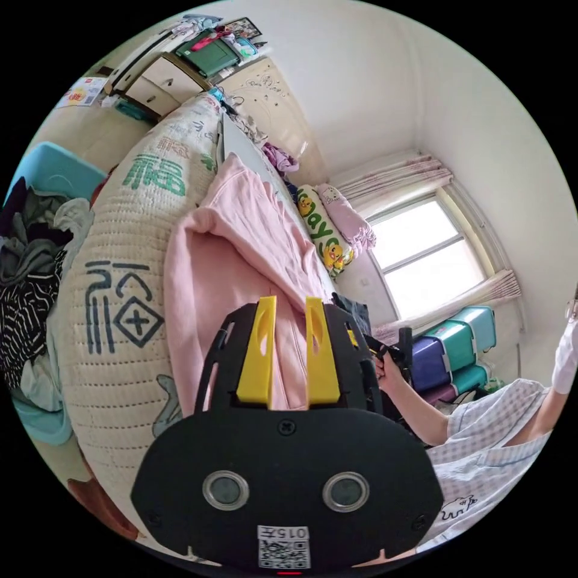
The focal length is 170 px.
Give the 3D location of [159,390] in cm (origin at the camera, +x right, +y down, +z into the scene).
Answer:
(-9.0, 6.6, 8.3)

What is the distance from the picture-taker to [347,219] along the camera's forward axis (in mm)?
1504

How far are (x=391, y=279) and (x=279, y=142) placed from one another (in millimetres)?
2278

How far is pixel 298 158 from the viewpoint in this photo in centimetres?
184.0

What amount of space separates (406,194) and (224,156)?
255.9 centimetres

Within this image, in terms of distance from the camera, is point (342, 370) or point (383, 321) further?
point (383, 321)

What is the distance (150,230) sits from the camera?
4.98 inches

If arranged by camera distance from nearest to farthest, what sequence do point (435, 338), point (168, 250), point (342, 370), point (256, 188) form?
point (342, 370) → point (168, 250) → point (256, 188) → point (435, 338)

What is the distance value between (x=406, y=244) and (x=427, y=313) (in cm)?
107.5

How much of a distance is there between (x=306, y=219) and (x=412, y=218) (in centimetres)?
180.4

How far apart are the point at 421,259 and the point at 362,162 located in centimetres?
180.0

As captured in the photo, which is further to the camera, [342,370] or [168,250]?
[168,250]

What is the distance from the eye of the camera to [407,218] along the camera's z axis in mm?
2080

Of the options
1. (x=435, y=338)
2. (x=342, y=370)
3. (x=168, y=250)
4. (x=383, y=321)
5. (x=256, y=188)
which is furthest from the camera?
(x=383, y=321)

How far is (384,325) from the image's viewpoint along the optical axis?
5.716ft

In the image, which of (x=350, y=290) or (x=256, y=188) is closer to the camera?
(x=256, y=188)

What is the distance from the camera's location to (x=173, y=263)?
13.1cm

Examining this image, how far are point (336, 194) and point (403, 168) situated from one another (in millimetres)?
1493

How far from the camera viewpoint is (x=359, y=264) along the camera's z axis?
6.805 ft

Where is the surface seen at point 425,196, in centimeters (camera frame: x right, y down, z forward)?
(218.9, -157.0, 191.6)

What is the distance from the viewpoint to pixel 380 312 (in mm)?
1892

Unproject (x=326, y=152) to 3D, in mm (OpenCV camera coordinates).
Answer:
(521, -2028, 1888)

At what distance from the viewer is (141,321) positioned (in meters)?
0.095
